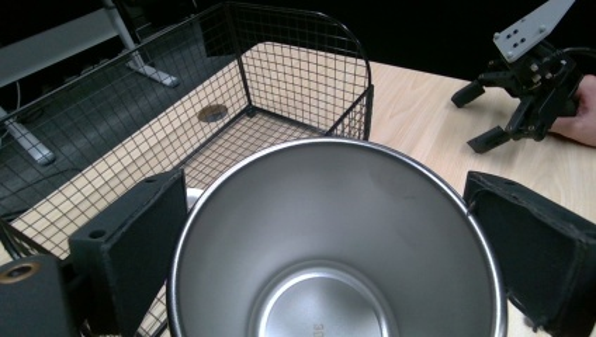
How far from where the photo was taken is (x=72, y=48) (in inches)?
65.62

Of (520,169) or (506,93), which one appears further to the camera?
(506,93)

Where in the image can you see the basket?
[302,72]

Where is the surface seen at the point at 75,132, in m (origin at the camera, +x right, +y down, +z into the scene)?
(-1.148, -0.187, 1.559)

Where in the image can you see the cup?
(338, 259)

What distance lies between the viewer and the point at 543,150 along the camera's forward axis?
0.376 m

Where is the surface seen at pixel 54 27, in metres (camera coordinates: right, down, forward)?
(-1.264, -0.734, 1.568)

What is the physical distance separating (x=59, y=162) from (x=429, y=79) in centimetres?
160.2

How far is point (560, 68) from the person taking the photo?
0.323 meters

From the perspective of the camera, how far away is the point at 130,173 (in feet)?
1.374

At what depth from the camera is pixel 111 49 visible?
2.093 meters

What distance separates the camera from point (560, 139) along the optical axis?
38.6cm

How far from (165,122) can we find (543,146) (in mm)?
540

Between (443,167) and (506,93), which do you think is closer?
(443,167)

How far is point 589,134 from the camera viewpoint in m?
0.359

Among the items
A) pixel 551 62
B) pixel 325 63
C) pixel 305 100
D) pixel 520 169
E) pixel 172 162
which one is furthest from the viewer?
pixel 325 63

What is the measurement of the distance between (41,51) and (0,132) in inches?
19.03

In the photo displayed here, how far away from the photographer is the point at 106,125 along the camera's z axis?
5.176 feet

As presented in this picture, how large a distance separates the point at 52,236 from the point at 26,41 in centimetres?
174.5
